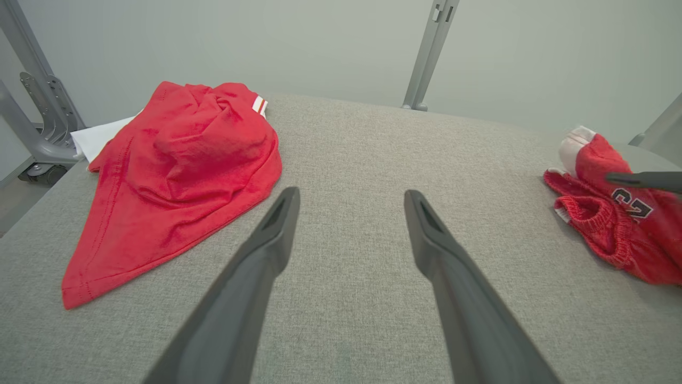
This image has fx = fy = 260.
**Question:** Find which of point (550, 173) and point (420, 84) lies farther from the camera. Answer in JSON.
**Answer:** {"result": "point (420, 84)"}

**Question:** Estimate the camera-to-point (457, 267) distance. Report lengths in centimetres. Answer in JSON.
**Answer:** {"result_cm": 7.0}

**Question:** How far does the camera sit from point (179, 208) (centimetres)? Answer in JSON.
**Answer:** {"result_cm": 22.4}

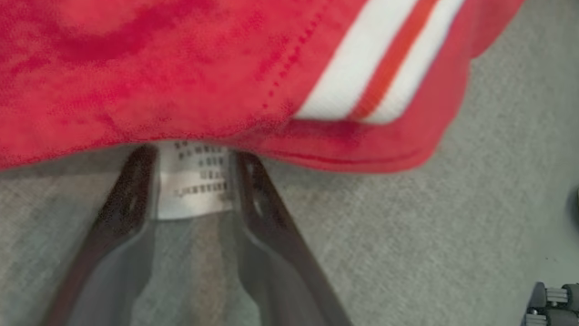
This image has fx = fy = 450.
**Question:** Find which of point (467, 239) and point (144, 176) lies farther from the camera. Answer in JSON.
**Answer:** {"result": "point (467, 239)"}

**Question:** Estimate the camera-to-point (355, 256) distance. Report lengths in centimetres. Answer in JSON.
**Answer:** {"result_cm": 11.9}

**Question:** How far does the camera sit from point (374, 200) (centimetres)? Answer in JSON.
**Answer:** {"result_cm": 12.5}

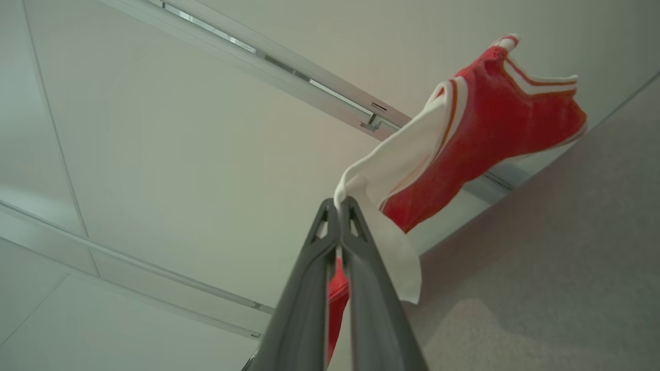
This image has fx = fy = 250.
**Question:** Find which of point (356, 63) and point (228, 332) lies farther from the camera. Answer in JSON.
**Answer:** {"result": "point (228, 332)"}

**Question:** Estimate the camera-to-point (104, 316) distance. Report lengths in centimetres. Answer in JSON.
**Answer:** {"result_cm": 92.7}

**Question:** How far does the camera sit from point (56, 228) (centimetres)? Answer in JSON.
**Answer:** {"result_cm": 86.0}

